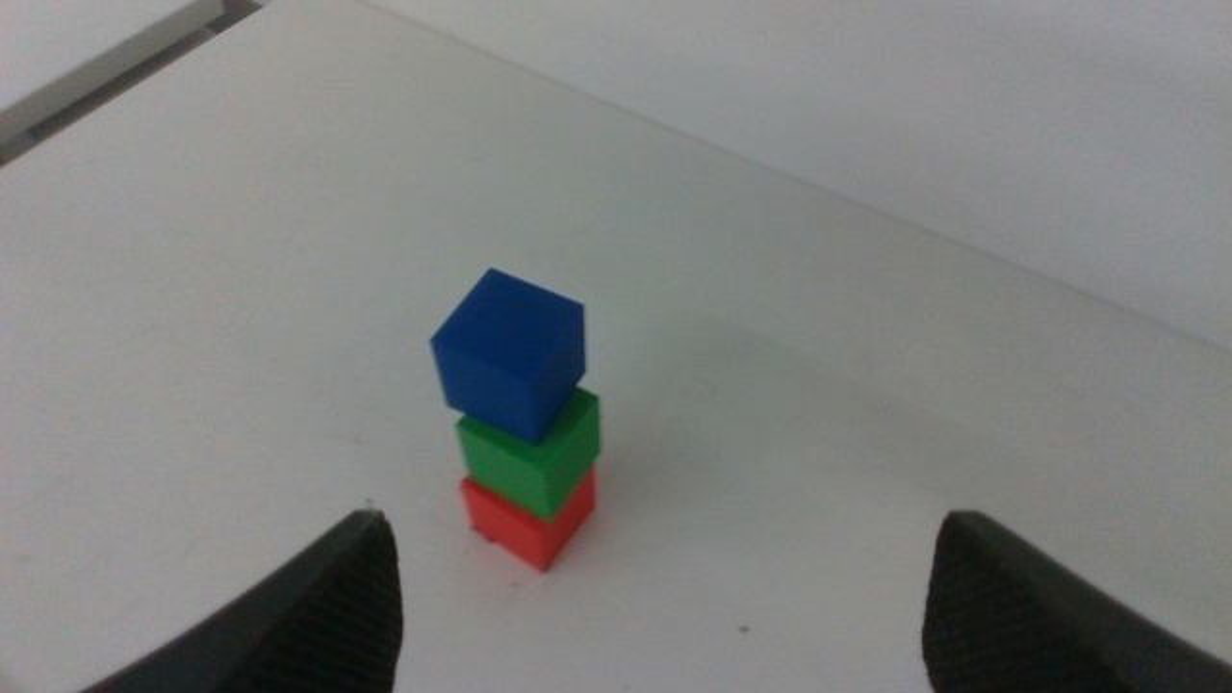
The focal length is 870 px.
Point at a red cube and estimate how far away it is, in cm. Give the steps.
Location: (524, 520)
Edges: (473, 527), (588, 517)
Size in pixels = √((588 − 473)² + (527 − 517)²) = 115 px
Actual size ≈ 6.2 cm
Distance = focal length × actual size / size in pixels = 870 × 6.2 / 115 = 46.9 cm
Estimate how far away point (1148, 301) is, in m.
0.58
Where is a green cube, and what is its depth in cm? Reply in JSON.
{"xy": [534, 457], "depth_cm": 39.3}
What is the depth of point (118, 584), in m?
0.45
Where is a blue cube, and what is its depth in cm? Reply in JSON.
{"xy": [509, 347], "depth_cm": 36.9}
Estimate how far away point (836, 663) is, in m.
0.44
